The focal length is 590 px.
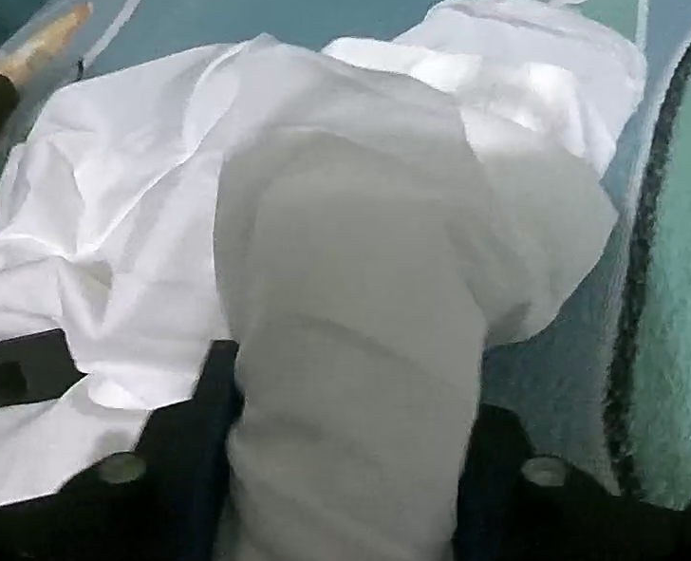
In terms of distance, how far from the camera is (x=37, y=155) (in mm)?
180

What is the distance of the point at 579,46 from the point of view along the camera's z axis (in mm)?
153

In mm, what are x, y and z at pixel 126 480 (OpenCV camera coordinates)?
(-30, 29, 74)

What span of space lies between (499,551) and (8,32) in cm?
81.4

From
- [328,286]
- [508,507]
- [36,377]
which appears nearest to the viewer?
[508,507]

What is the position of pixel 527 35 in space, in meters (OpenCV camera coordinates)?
(0.056, -0.072, 0.158)

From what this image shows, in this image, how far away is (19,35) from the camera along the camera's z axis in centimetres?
52.6

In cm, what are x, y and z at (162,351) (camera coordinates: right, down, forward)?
(-4.7, 1.9, 14.6)

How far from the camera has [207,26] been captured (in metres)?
0.304

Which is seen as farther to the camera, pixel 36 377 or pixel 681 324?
pixel 36 377

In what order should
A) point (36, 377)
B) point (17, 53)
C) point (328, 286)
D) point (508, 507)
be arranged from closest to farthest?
point (508, 507) < point (328, 286) < point (36, 377) < point (17, 53)

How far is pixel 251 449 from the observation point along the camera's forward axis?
0.281 ft

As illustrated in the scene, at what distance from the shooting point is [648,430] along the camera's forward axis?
0.101 metres

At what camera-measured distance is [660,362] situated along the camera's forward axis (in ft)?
0.351

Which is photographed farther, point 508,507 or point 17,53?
point 17,53

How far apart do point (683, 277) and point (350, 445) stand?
83 mm

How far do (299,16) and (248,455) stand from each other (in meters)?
0.232

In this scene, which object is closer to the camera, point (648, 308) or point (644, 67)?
point (648, 308)

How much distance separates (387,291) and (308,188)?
0.082 feet

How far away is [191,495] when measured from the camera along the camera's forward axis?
7.4 centimetres

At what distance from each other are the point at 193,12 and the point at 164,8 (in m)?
0.047

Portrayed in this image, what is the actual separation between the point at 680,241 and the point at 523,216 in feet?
0.133

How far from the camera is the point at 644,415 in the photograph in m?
0.103
